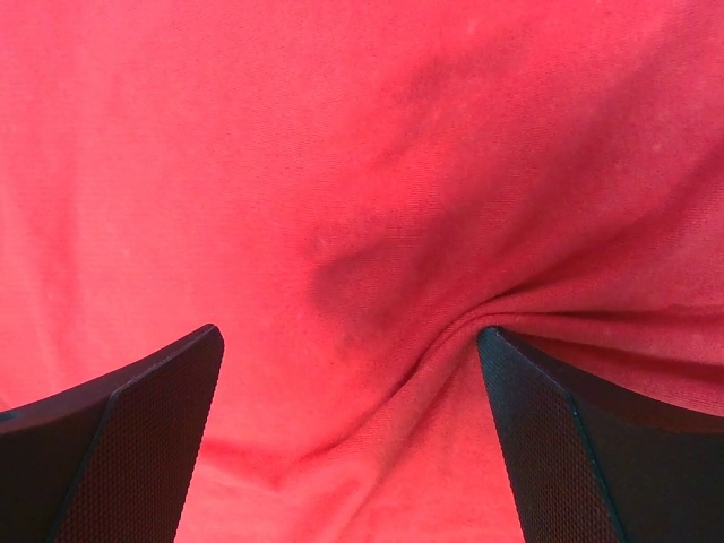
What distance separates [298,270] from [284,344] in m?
0.035

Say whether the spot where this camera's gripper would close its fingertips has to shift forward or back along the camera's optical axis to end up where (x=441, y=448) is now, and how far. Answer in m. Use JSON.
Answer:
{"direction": "forward", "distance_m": 0.024}

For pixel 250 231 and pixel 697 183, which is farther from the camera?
pixel 250 231

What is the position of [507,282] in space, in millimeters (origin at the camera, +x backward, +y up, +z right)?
(-138, -3, 44)

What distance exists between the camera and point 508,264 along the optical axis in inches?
5.36

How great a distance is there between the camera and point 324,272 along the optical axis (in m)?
0.165

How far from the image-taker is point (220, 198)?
0.174 meters

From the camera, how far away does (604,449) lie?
0.070 meters

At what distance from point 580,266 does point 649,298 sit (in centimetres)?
2.0

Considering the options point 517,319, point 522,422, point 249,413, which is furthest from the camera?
point 249,413

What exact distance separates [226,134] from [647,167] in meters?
0.135

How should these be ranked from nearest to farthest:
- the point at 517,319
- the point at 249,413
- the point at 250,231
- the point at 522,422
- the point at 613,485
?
the point at 613,485
the point at 522,422
the point at 517,319
the point at 250,231
the point at 249,413

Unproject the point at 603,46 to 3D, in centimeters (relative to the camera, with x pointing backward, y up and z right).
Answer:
(-10.8, 5.6, 5.9)

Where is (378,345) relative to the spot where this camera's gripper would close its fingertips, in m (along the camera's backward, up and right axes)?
(-0.018, -0.007, 0.011)

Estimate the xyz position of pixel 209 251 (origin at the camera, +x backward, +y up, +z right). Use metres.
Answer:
(-0.186, 0.009, -0.065)

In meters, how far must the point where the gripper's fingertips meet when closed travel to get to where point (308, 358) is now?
0.039

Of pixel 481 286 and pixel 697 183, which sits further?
pixel 481 286

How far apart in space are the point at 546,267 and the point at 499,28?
0.067 metres

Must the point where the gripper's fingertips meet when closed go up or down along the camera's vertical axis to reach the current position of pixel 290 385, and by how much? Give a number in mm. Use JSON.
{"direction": "down", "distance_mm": 28}

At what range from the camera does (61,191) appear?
21.0 cm

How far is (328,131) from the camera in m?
0.146

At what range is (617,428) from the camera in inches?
2.64

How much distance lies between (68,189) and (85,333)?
0.080 metres

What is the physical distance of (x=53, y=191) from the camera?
0.212 m

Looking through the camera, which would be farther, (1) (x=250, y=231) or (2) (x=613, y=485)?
(1) (x=250, y=231)

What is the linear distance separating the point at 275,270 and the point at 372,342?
0.047m

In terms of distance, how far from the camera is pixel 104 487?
0.083 m
